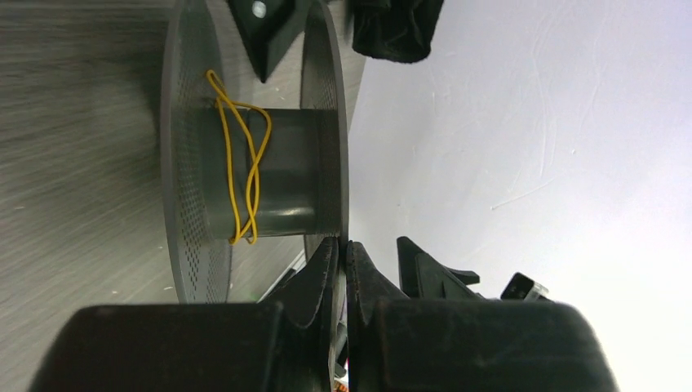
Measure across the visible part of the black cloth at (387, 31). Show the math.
Actual span ≈ 10.4 cm
Endpoints: (353, 31), (433, 31)
Span in the image = 433 − 353 = 80 px
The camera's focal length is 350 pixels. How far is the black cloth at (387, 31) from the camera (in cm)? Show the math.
Depth = focal length × actual span / span in the image = 350 × 10.4 / 80 = 45.5 cm
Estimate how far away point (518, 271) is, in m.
0.717
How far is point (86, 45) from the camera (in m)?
0.174
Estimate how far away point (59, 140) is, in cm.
17.9
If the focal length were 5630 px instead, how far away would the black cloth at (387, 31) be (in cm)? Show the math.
Depth = focal length × actual span / span in the image = 5630 × 10.4 / 80 = 731.9 cm
